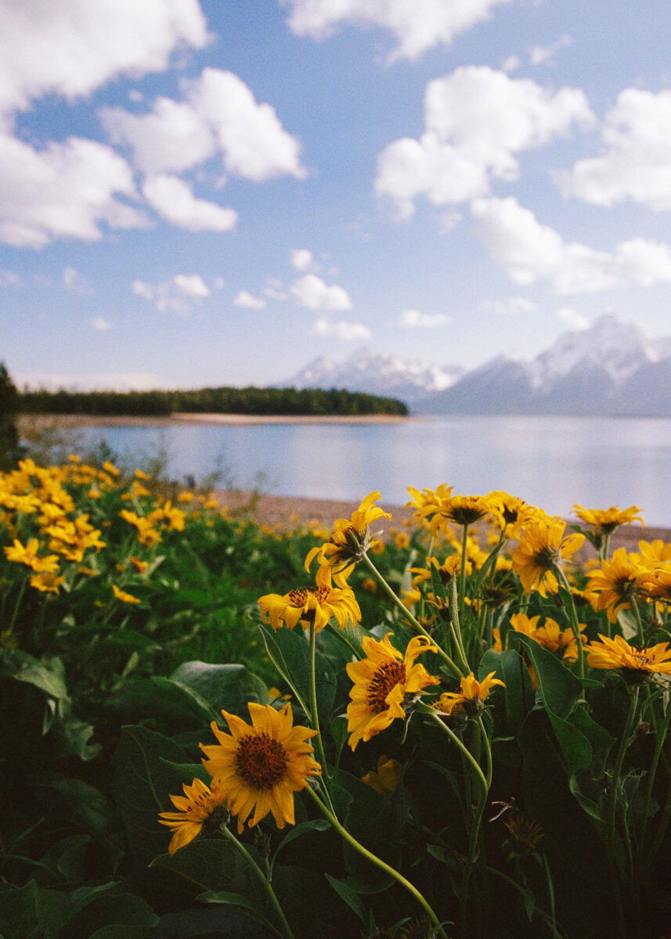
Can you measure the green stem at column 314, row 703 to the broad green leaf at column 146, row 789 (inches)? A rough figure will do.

6 in

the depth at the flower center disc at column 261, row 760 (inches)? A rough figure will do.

14 in

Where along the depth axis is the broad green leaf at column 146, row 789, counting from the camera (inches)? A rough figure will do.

17 in

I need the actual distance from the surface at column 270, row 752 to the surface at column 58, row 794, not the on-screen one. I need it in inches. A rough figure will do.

10 in

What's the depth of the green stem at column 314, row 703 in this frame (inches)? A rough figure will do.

14 in

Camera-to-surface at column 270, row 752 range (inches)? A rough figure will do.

14 in

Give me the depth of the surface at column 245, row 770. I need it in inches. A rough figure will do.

14 in

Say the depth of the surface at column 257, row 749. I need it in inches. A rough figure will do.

14 in

